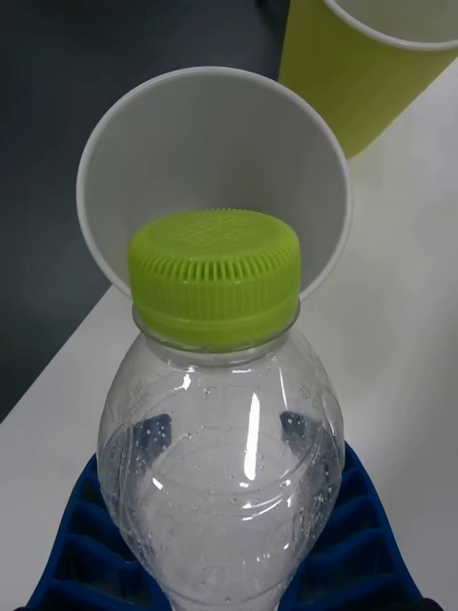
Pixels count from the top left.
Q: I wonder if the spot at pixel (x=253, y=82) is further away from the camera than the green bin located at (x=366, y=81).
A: No.
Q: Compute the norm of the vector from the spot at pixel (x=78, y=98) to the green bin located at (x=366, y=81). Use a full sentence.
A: The vector from the spot at pixel (x=78, y=98) to the green bin located at (x=366, y=81) has a length of 72.1 centimeters.
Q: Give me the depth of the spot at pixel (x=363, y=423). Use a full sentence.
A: The spot at pixel (x=363, y=423) sits 49.6 centimeters from the camera.
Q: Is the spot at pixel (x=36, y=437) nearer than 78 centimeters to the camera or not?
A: Yes.
